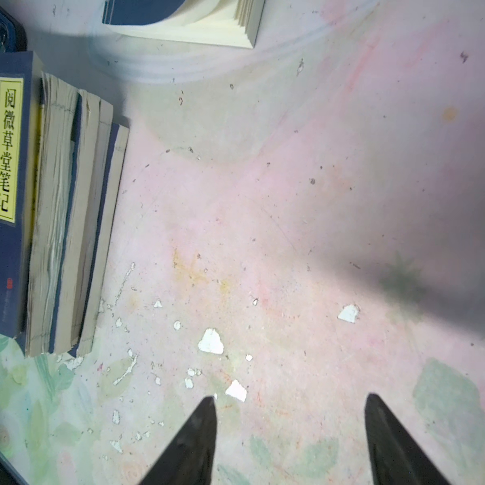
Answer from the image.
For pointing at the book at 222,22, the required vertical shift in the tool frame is up.
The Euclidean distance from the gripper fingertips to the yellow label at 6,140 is 0.22 metres.
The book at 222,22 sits 0.19 metres from the gripper's fingertips.
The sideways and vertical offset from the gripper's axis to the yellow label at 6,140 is 0.18 metres left and 0.07 metres up.
